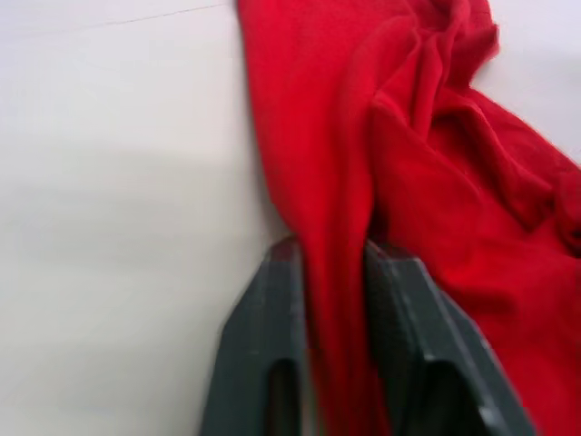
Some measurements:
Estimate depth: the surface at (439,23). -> It's roughly 15.6 cm from the lens.
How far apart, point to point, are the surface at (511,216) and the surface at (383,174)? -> approx 6.1 cm
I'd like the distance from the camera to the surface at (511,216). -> 12.8 cm or so.
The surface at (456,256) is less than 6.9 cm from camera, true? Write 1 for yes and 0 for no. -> 0
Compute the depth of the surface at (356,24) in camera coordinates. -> About 14.8 cm from the camera.
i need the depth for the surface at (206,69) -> The surface at (206,69) sits about 14.1 cm away.
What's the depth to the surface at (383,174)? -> Estimated at 10.0 cm.
